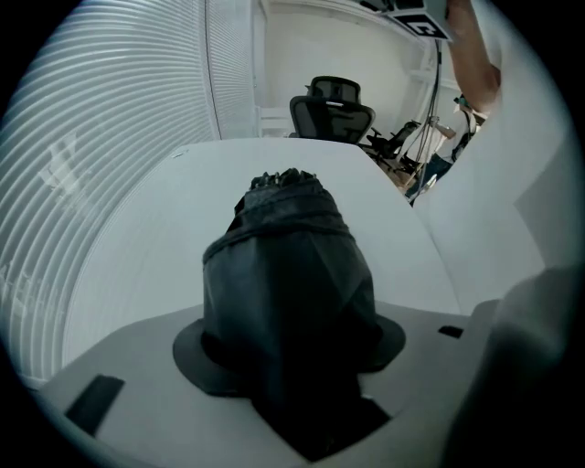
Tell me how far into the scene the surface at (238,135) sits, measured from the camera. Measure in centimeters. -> 92.1 cm
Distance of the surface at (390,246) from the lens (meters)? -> 0.150 m
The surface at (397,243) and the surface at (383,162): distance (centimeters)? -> 309.5 cm
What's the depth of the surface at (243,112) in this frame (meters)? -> 0.897 m
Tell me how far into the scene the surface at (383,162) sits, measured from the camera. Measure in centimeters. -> 230.8 cm
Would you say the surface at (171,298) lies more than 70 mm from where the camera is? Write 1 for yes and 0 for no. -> 1
